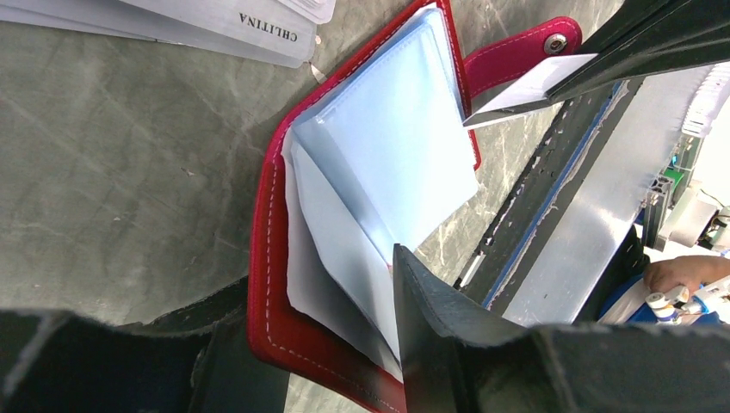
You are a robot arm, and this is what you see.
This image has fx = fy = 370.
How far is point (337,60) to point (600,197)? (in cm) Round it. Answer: 43 cm or so.
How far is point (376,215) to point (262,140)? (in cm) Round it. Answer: 6 cm or so.
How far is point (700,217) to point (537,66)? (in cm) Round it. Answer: 95 cm or so.
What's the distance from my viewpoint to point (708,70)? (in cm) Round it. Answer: Looks like 56 cm.
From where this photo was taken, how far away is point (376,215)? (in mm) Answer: I'd estimate 164 mm.
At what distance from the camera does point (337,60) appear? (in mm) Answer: It's 130 mm away.
